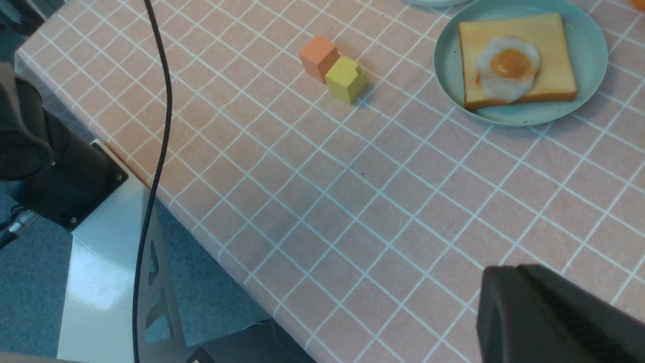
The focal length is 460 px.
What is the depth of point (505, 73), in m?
0.508
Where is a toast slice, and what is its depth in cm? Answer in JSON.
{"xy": [538, 29], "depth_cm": 52.4}
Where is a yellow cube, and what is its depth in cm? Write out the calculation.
Pixel: (345, 77)
Edges: (334, 95), (358, 64)
Span in the image = √((358 − 334)² + (95 − 64)²) = 39 px
True span ≈ 4.8 cm
Depth = focal length × true span / span in the image = 460 × 4.8 / 39 = 56.6 cm
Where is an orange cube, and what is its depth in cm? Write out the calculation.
Pixel: (319, 54)
Edges: (308, 74), (329, 41)
Span in the image = √((329 − 308)² + (74 − 41)²) = 39 px
True span ≈ 4.8 cm
Depth = focal length × true span / span in the image = 460 × 4.8 / 39 = 56.6 cm
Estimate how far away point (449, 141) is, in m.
0.520
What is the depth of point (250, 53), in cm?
64.0
